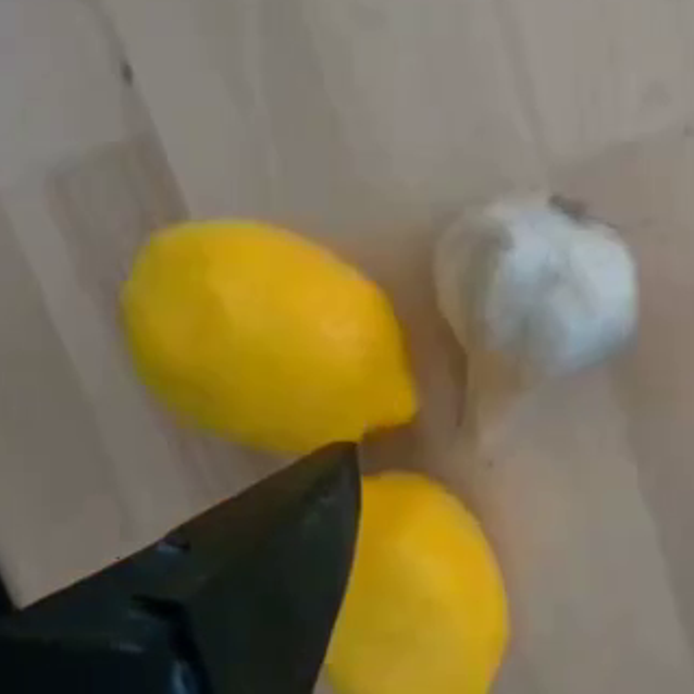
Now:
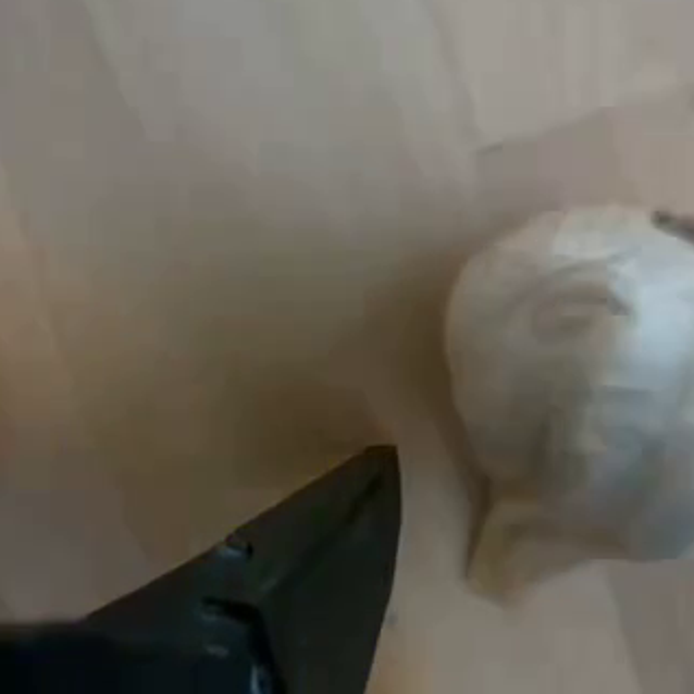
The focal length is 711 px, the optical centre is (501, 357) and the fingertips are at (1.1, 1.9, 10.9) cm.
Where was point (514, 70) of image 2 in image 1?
[571, 111]
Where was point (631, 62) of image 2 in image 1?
[645, 101]
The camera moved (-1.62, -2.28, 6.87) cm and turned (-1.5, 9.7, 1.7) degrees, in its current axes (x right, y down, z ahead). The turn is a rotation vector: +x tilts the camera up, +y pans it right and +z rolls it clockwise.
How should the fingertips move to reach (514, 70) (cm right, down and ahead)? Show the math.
Match in image 1: (571, 111)
Lens distortion: small
Corrected for the turn = (571, 111) rotated by (1.5, -9.7, -1.7) degrees = (443, 90)
Parallax in x = 443 - 514 = -71 px
Pixels from centre = 443 - 501 = -58 px
Depth = (focal length * move right - pixels from centre * move ahead) / parallax = (711 * (-1.62) - (-58) * 6.87) / (-71) = (-1151.82 - (-398.46)) / (-71) = -753.36 / (-71) = 10.6 cm
Right of the camera = (x - centre x) * depth / focal length = (514 - 501) * 10.6 / 711 = 0.2 cm
Down from the camera = (y - centre y) * depth / focal length = (70 - 357) * 10.6 / 711 = -4.3 cm
From the fingertips = (right, down, depth) - fingertips = (0.2, -4.3, 10.6) - (1.1, 1.9, 10.9) = (-0.9, -6.2, -0.3) cm
Is that point where the fingertips would close? no
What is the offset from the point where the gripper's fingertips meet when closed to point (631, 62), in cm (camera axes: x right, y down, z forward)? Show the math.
Match in image 1: (645, 101)
Lens distortion: small
Corrected for the turn = (645, 101) rotated by (1.5, -9.7, -1.7) degrees = (516, 82)
Parallax in x = 516 - 631 = -115 px
Pixels from centre = 516 - 501 = 15 px
Depth = (focal length * move right - pixels from centre * move ahead) / parallax = (711 * (-1.62) - 15 * 6.87) / (-115) = (-1151.82 - 103.05) / (-115) = -1254.87 / (-115) = 10.9 cm
Right of the camera = (x - centre x) * depth / focal length = (631 - 501) * 10.9 / 711 = 2.0 cm
Down from the camera = (y - centre y) * depth / focal length = (62 - 357) * 10.9 / 711 = -4.5 cm
From the fingertips = (right, down, depth) - fingertips = (2.0, -4.5, 10.9) - (1.1, 1.9, 10.9) = (0.9, -6.4, 0.0) cm
Is that point where the fingertips would close? no
